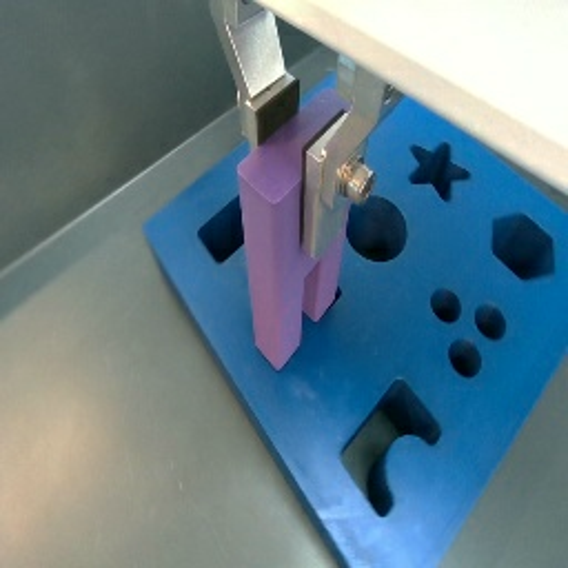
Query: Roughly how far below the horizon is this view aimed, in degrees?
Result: 59 degrees
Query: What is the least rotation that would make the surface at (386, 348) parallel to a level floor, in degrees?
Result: 0 degrees
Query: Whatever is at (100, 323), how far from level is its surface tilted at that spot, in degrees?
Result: 0 degrees
